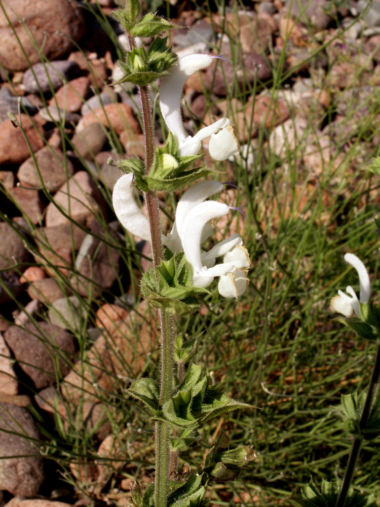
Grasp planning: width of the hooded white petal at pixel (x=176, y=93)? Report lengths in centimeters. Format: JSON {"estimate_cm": 0.9}
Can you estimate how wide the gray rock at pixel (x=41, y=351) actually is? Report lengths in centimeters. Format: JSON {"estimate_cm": 4.9}
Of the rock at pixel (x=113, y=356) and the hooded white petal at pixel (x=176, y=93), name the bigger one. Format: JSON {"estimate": "rock"}
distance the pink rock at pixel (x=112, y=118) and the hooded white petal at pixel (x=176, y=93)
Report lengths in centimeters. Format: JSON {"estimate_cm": 35.4}
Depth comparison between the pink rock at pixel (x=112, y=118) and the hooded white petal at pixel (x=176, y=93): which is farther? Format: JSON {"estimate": "pink rock"}
